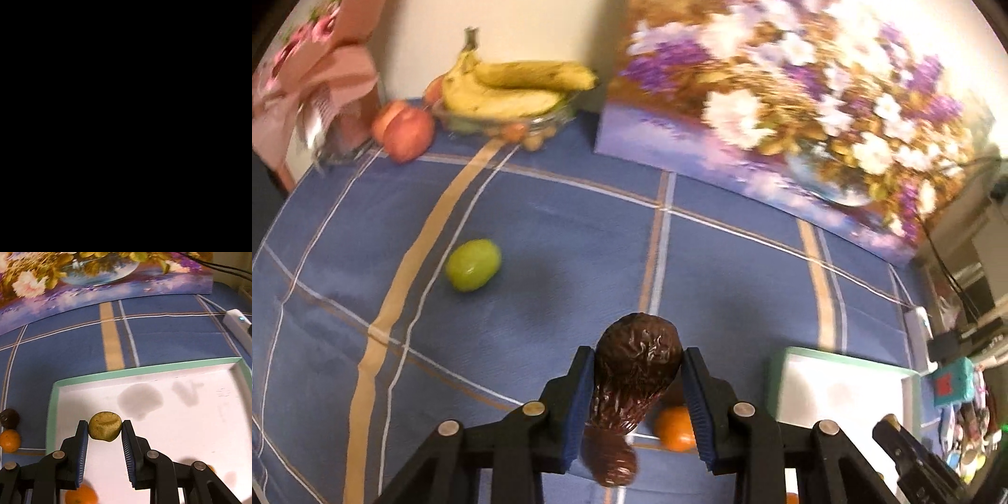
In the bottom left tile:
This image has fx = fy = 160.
- depth at the point at (225, 348): 24.9cm.
- the flower painting at (83, 258) vs the white tray at (181, 364) nearer: The white tray.
- nearer of the point at (121, 494) and the point at (64, 399): The point at (121, 494).
